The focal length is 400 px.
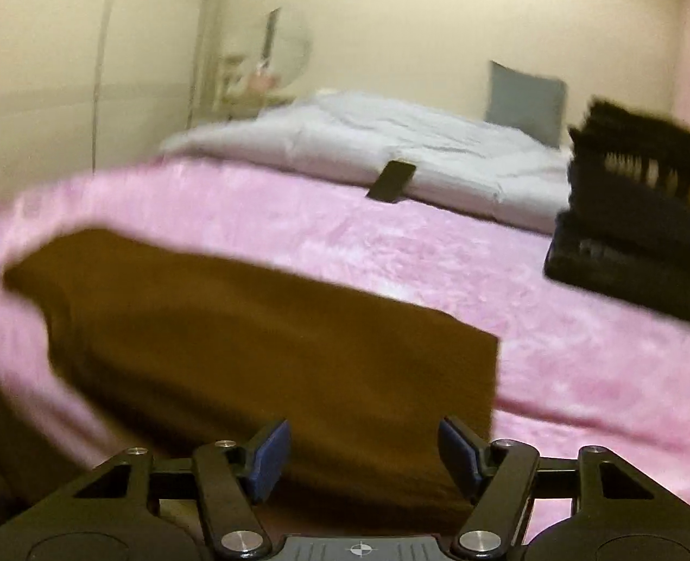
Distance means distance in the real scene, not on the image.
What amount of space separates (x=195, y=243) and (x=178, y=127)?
71.61 inches

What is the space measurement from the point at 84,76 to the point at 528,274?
184.8cm

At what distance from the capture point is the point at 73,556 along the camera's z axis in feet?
0.134

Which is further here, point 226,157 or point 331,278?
point 226,157

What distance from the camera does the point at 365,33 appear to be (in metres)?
1.947

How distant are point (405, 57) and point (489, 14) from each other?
52.3cm

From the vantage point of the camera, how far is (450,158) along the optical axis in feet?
3.604

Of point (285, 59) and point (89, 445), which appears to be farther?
point (285, 59)

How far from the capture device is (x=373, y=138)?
112.3 centimetres

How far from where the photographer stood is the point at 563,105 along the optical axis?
1.586 meters

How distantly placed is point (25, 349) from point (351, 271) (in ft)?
1.304

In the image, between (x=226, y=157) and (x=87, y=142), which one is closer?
(x=226, y=157)

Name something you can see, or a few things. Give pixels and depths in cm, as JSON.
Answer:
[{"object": "grey pillow", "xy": [525, 98], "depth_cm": 162.9}, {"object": "dark phone", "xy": [392, 181], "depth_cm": 99.7}, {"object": "white duvet", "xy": [389, 142], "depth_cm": 110.9}]

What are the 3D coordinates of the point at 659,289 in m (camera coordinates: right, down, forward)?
(0.593, -0.002, 0.602)

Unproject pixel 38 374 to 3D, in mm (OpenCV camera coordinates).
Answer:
(-228, 61, 232)

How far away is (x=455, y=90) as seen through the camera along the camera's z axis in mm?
1889

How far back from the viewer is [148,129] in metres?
1.817

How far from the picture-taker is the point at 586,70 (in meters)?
1.573
